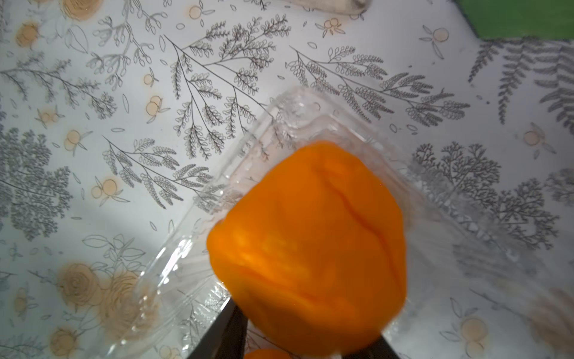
### Moving forward 0.9 cm along where it's aimed, does the hand stay short of the container at (461,252)? Reply YES or NO.
YES

### Test item: indicate whether the container at (461,252) is located left or right of the gripper.
Pretty sure it's right.

